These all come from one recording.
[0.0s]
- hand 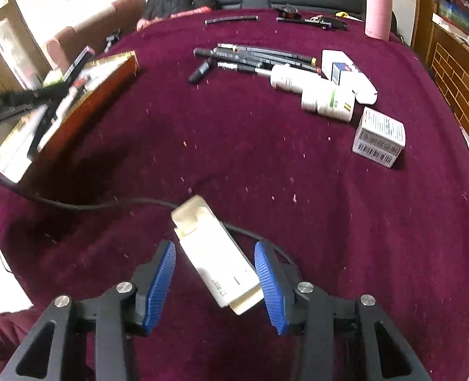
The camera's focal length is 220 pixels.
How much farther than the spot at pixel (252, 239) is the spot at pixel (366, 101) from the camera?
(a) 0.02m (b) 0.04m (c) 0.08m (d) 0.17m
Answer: (b)
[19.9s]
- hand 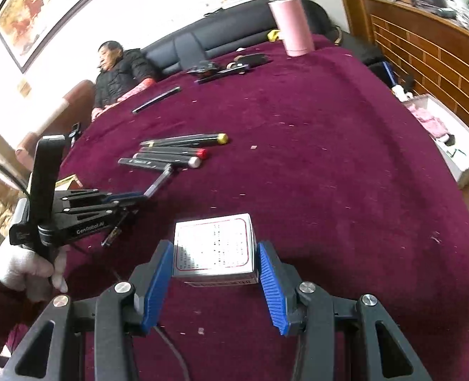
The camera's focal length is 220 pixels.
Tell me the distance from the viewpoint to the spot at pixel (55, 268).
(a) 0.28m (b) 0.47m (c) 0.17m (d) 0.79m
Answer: (c)
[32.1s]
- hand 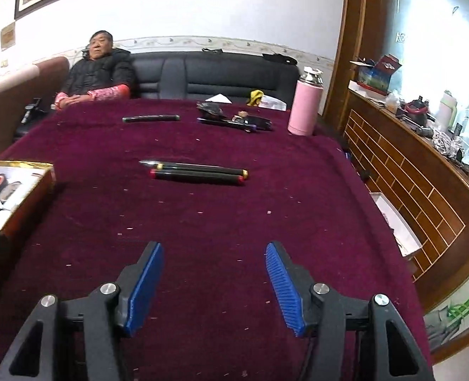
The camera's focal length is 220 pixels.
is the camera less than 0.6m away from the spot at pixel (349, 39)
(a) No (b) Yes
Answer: (a)
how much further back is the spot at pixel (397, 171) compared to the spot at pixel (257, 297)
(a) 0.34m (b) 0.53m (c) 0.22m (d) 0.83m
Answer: (b)
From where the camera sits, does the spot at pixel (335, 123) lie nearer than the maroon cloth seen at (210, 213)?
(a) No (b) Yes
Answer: (a)
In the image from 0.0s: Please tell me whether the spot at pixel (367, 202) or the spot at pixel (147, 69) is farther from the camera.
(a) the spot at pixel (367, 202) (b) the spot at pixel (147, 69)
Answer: (b)
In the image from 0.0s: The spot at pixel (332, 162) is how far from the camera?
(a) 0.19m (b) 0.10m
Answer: (a)
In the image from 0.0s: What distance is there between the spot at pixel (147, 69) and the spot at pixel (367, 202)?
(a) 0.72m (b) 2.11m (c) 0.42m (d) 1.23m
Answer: (c)
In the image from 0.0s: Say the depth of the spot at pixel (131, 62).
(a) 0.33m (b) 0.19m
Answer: (a)
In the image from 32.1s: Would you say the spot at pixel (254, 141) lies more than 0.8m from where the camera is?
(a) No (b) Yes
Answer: (a)
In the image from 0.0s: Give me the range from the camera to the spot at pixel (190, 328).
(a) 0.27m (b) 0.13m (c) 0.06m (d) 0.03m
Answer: (b)
